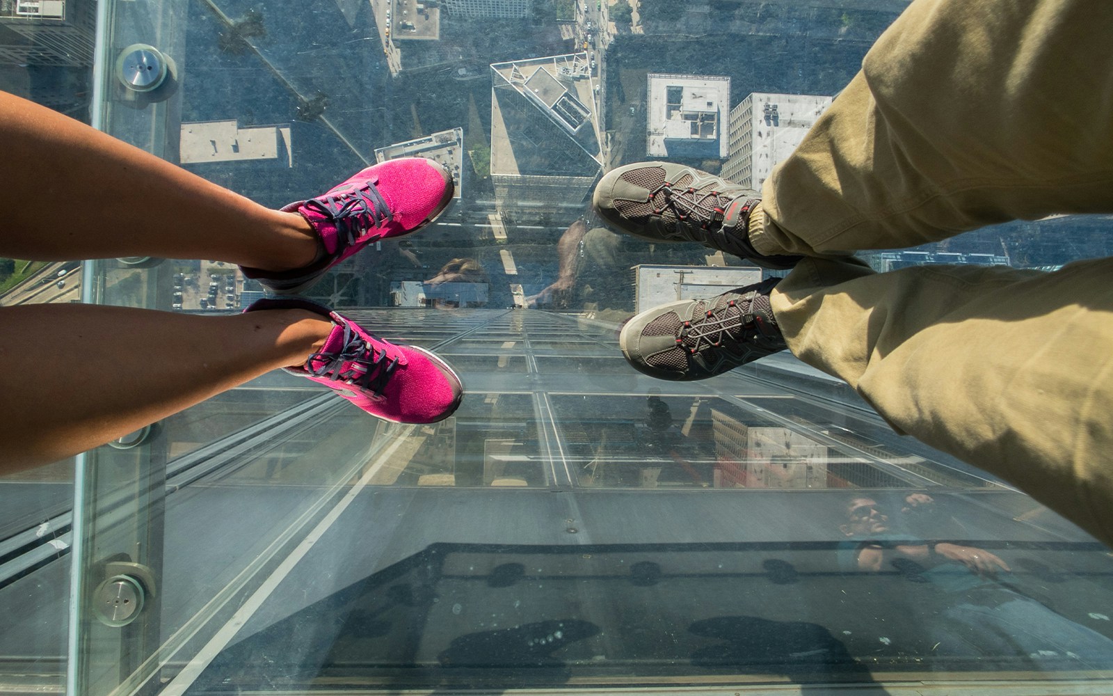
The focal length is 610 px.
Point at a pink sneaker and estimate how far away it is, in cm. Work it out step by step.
Pixel: (376, 371)
Opposite edges: (250, 306), (454, 409)
Size in the image = sqrt((454 - 250)^2 + (409 - 306)^2) = 229 px
Physical size ≈ 26.3 cm
Distance = focal length * physical size / size in the image = 610 * 26.3 / 229 = 70.1 cm
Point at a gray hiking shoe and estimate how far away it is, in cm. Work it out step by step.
Pixel: (682, 209)
Opposite edges: (599, 184), (799, 257)
Size in the image = sqrt((799 - 599)^2 + (257 - 184)^2) = 213 px
Physical size ≈ 27.7 cm
Distance = focal length * physical size / size in the image = 610 * 27.7 / 213 = 79.3 cm
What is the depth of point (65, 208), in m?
0.47
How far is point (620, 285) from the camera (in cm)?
114.8
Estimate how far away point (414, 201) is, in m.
0.78
